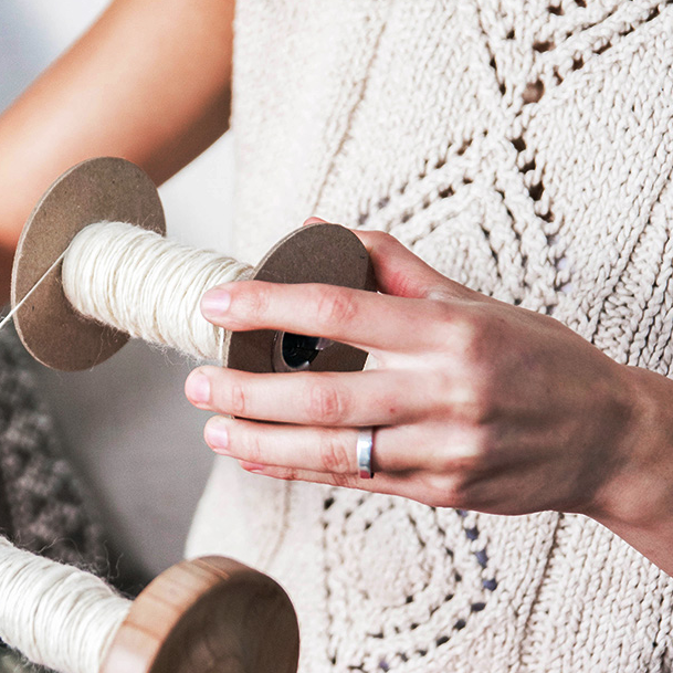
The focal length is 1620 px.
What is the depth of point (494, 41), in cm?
60.7
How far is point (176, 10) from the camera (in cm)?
71.9
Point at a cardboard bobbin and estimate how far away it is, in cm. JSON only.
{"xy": [146, 210], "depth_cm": 59.1}
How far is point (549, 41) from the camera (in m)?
0.602
